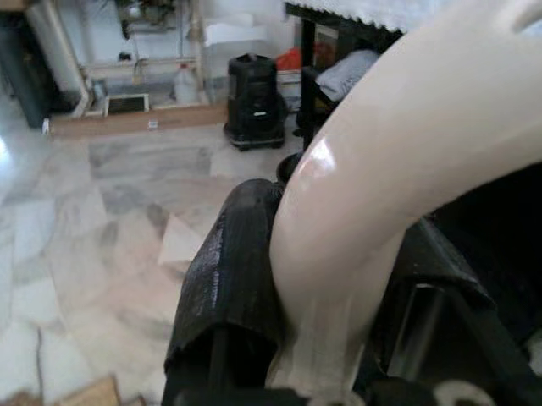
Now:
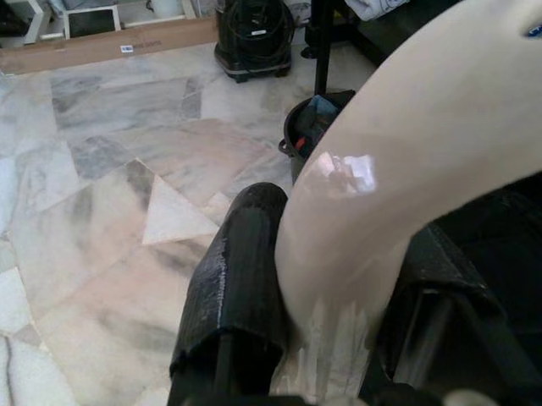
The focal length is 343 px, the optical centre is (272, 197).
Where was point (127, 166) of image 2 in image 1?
[147, 207]
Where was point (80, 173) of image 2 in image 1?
[109, 211]
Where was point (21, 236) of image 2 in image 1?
[56, 254]
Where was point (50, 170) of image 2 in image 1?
[83, 208]
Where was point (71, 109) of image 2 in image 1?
[104, 165]
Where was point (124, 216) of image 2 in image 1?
[144, 242]
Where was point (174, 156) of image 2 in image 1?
[186, 201]
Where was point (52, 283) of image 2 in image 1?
[80, 289]
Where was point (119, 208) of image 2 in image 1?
[140, 236]
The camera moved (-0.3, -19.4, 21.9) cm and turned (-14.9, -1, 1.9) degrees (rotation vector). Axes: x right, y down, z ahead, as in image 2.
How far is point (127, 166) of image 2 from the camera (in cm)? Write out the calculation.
Match in image 1: (147, 207)
Lens distortion: small
Corrected for the turn = (147, 207) rotated by (14.9, 1, -1.9) degrees = (150, 121)
Parallax in y = 121 - 166 = -45 px
Pixels from centre = 121 - 197 = -76 px
Depth = (focal length * move down - pixels from centre * move ahead) / parallax = (343 * (-19.4) - (-76) * 21.9) / (-45) = (-6654.2 - (-1664.4)) / (-45) = -4989.8 / (-45) = 110.9 cm
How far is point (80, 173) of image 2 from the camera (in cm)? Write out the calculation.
Match in image 1: (109, 211)
Lens distortion: small
Corrected for the turn = (109, 211) rotated by (14.9, 1, -1.9) degrees = (112, 126)
Parallax in y = 126 - 173 = -47 px
Pixels from centre = 126 - 197 = -71 px
Depth = (focal length * move down - pixels from centre * move ahead) / parallax = (343 * (-19.4) - (-71) * 21.9) / (-47) = (-6654.2 - (-1554.9)) / (-47) = -5099.3 / (-47) = 108.5 cm
